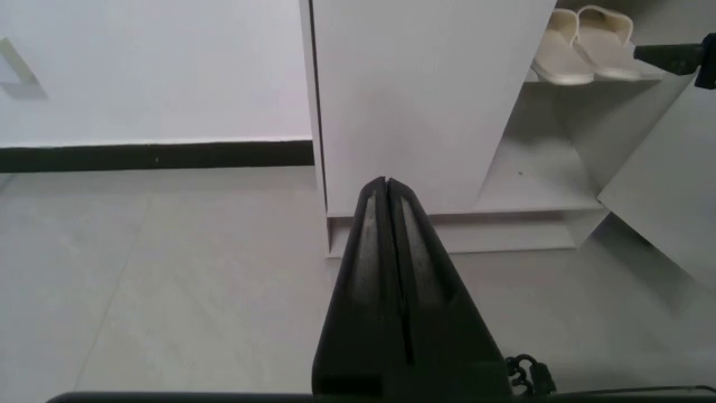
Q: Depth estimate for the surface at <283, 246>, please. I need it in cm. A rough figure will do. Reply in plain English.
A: The distance from the camera to the surface at <283, 246> is 71 centimeters.
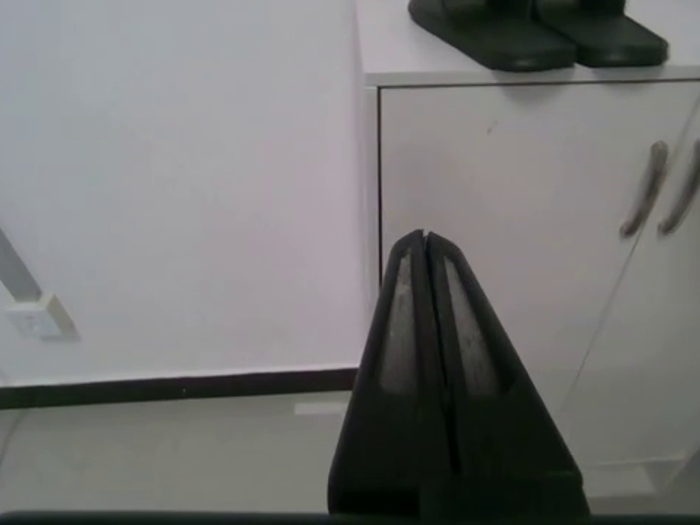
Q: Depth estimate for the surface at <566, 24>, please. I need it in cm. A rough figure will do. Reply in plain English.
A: The distance from the camera to the surface at <566, 24> is 35 centimeters.
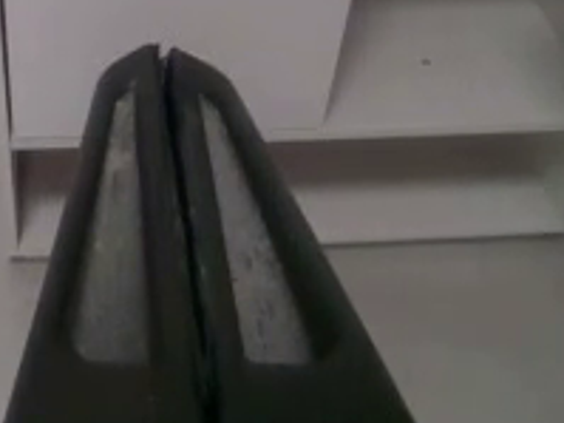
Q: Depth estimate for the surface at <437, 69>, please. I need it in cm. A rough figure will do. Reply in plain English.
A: The distance from the camera to the surface at <437, 69> is 80 centimeters.
